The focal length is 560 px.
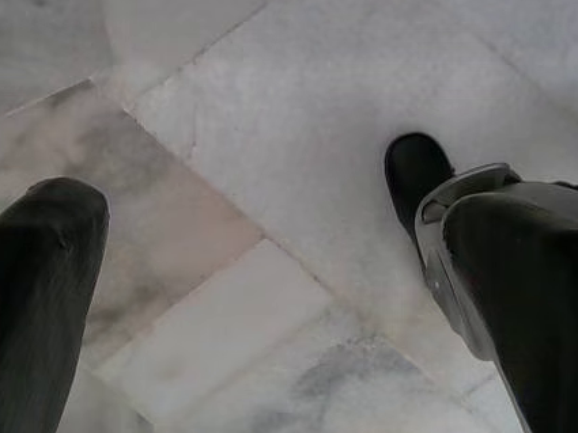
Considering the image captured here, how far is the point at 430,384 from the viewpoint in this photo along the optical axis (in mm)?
677

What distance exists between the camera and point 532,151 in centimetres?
61.4

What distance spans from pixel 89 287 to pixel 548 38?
61.9cm

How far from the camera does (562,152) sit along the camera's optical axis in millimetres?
611

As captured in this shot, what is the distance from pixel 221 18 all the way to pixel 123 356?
44.6 cm

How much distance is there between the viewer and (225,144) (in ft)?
2.112

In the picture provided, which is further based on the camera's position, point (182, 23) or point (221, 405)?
point (221, 405)

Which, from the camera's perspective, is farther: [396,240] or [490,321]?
[396,240]

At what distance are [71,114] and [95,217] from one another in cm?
62.9

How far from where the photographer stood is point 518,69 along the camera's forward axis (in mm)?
598

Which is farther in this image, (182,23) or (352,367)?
(352,367)

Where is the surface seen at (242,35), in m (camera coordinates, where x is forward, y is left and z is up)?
(0.616, 0.053, 0.207)

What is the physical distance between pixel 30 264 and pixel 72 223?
1.3 cm

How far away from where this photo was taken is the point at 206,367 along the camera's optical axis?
706 mm

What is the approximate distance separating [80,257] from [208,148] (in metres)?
0.574

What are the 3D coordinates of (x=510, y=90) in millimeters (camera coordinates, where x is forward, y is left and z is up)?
(603, -238, 137)

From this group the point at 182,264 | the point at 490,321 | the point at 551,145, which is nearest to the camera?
the point at 490,321

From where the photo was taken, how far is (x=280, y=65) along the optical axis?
0.619 meters

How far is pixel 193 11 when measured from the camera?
0.616m

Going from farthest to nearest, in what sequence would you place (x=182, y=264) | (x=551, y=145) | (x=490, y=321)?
1. (x=182, y=264)
2. (x=551, y=145)
3. (x=490, y=321)

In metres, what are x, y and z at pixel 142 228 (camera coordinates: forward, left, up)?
(0.677, 0.183, -0.015)

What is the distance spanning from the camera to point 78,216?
8.3 cm

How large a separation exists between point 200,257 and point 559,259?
62.0 cm
